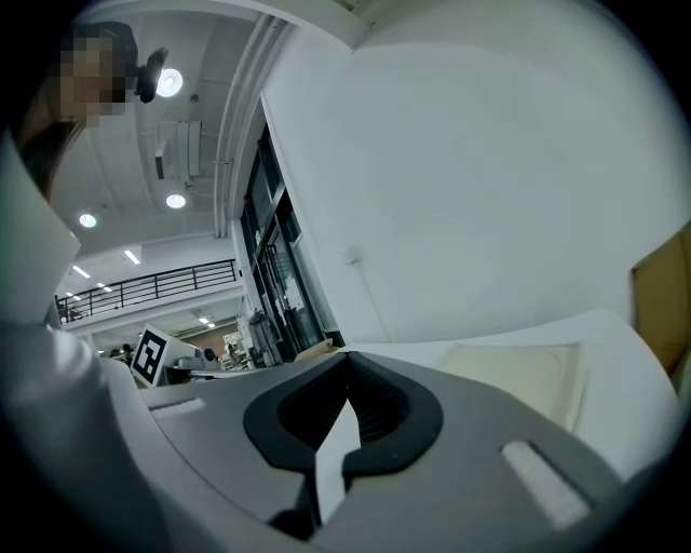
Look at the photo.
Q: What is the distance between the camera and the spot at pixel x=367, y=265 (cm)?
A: 82.9 centimetres.
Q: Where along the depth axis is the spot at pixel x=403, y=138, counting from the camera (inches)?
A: 21.6 inches.
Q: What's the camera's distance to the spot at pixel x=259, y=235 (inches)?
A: 113.1 inches.
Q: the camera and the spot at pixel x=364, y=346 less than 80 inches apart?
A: Yes.
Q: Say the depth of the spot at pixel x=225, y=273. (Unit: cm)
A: 429.6 centimetres.
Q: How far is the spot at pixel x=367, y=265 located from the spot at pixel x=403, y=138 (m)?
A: 0.607 metres.
